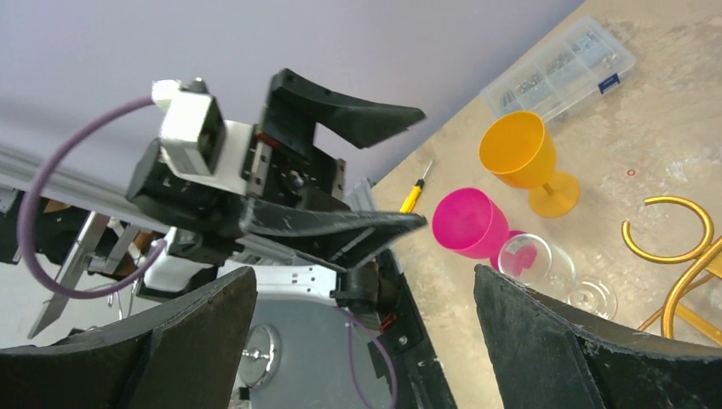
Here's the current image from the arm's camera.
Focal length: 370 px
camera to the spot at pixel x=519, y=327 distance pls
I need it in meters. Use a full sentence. The camera sees the spot at pixel x=519, y=327 at a depth of 0.103 m.
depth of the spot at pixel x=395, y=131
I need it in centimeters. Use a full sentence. The z-distance from the camera to the spot at pixel x=395, y=131 is 31.9 cm.
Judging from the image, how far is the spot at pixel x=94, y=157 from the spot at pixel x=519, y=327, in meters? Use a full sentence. The straight-line distance between the spot at pixel x=94, y=157 and the spot at pixel x=519, y=327 is 0.774 m.
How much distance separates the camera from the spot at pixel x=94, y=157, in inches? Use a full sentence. The z-distance from the camera to the spot at pixel x=94, y=157 is 25.7 in.
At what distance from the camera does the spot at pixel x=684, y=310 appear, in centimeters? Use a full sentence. The camera sees the spot at pixel x=684, y=310 at a depth of 37.4 cm.
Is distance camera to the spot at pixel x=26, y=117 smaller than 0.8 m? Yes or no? yes
